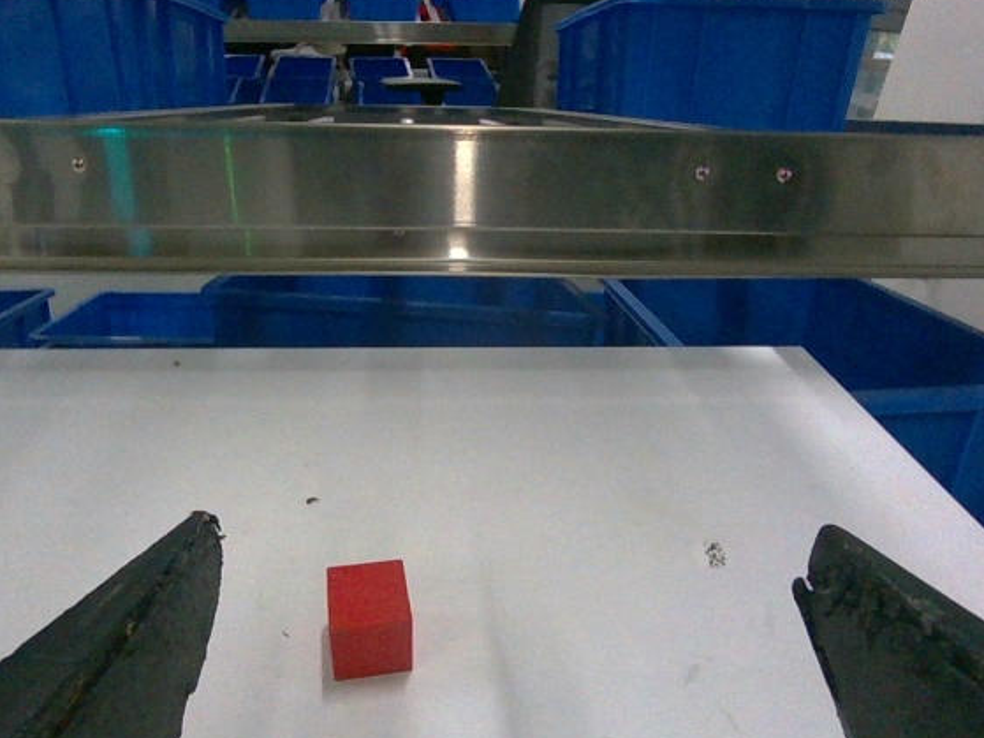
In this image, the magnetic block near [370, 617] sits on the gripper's left.
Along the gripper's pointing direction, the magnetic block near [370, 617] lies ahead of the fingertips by 0.127 m.
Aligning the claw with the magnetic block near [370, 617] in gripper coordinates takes 0.043 m to the left and 0.159 m down.
